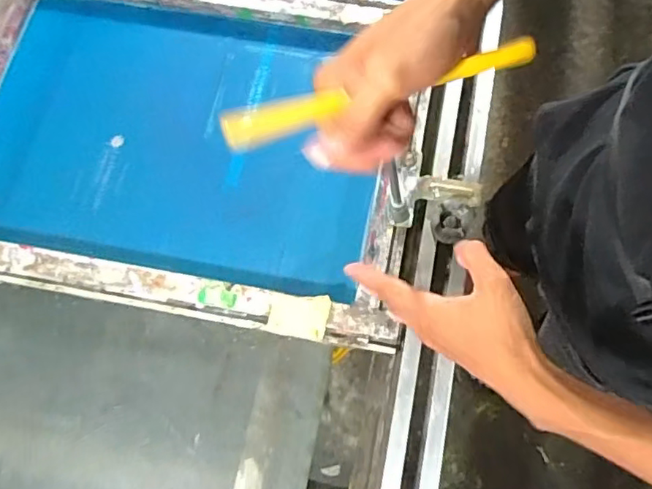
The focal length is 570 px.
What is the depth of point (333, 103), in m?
0.314
